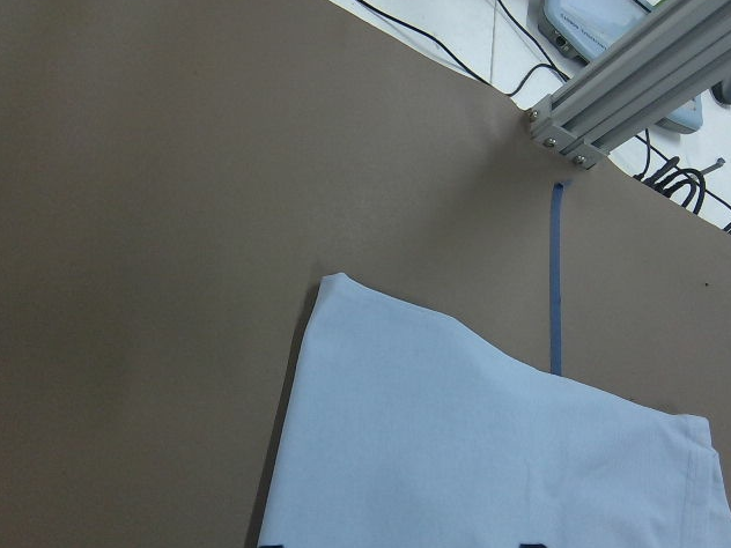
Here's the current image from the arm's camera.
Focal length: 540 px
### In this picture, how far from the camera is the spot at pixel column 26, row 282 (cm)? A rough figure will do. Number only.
23

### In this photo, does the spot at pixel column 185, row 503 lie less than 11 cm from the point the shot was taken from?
nope

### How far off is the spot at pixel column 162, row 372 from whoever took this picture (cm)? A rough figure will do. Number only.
24

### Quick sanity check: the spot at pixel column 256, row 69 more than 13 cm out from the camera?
yep

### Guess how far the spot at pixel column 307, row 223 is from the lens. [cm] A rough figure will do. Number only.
31

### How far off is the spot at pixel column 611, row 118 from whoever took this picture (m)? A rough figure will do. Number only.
0.40

